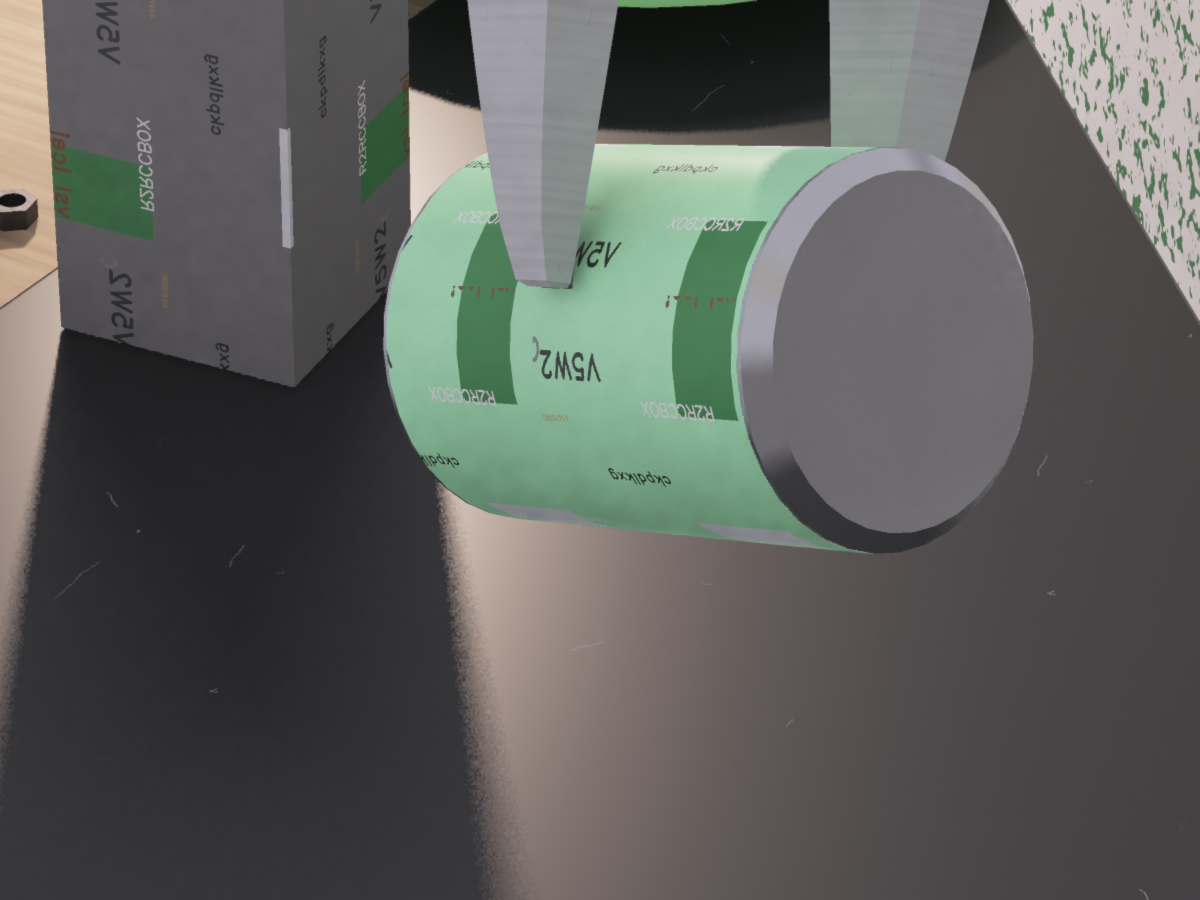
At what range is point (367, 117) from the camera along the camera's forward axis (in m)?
1.410

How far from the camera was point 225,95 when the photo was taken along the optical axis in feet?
4.480

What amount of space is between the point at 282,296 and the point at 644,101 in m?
0.197

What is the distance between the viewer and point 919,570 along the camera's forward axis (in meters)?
1.335

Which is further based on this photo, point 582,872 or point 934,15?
point 582,872

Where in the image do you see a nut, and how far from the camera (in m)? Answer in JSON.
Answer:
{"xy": [17, 209], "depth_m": 1.476}

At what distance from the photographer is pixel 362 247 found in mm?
1428

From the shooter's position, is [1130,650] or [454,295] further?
[1130,650]

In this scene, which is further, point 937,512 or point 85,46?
point 85,46

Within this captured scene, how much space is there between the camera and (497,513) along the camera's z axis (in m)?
0.984

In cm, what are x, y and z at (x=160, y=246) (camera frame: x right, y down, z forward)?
(-12.3, -5.7, 140.2)

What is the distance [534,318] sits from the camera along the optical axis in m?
0.933

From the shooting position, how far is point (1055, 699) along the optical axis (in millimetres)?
1286

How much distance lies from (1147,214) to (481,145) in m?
0.363

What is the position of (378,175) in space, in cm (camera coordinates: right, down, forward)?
(-6.3, -7.8, 142.6)

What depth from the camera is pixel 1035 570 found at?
4.382 feet

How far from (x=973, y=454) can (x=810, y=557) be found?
1.367ft

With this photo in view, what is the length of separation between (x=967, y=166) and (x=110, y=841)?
16.07 inches
